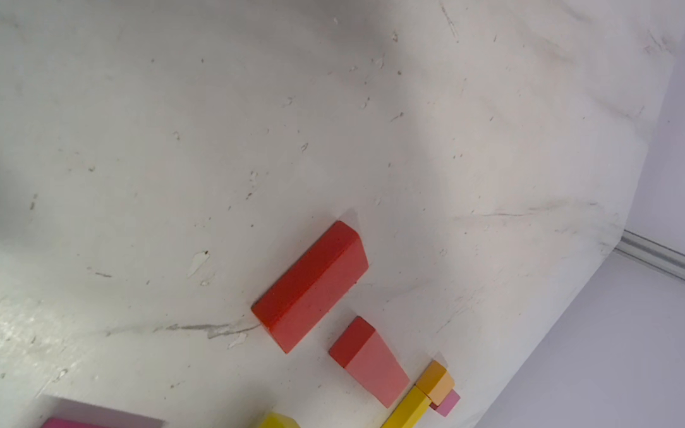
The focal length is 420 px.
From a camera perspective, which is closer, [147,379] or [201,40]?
[201,40]

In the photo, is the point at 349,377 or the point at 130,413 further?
the point at 349,377

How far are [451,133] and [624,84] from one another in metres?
0.26

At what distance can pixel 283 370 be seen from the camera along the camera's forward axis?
0.24 meters

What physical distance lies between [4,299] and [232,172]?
83 millimetres

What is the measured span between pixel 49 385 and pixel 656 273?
3.168ft

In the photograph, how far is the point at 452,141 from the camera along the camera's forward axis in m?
0.26

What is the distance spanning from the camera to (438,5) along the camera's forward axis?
7.87 inches

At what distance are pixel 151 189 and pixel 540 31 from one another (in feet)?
0.79

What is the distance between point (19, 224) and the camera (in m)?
0.10

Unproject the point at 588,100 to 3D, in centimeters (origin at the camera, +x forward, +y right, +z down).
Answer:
(38.8, 18.6, -8.1)

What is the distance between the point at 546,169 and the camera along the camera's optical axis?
1.297ft

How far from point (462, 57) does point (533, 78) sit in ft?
0.30

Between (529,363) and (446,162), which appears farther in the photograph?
(529,363)

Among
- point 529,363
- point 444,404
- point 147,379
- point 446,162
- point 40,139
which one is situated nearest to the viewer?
point 40,139

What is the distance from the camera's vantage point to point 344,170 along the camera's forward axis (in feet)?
0.66

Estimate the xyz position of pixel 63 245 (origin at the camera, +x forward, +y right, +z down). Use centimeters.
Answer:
(11.5, -8.5, 0.9)

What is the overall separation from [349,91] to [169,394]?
146 millimetres

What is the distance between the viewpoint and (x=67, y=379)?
0.13 m

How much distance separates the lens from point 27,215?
0.10 metres

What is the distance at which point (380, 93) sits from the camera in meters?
0.20

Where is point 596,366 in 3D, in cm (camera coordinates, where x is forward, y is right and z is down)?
(82.2, 42.5, 25.0)

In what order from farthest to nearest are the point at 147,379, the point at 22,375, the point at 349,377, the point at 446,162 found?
1. the point at 349,377
2. the point at 446,162
3. the point at 147,379
4. the point at 22,375
